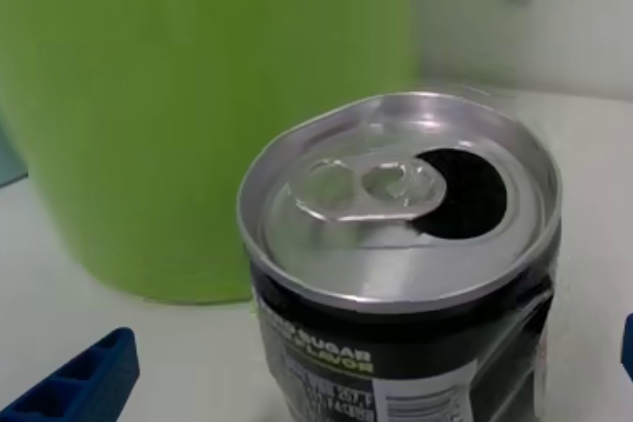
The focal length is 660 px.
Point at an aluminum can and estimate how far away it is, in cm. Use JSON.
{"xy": [403, 352], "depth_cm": 9.1}
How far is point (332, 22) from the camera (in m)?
0.19
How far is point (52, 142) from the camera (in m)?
0.20
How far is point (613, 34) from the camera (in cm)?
28.8
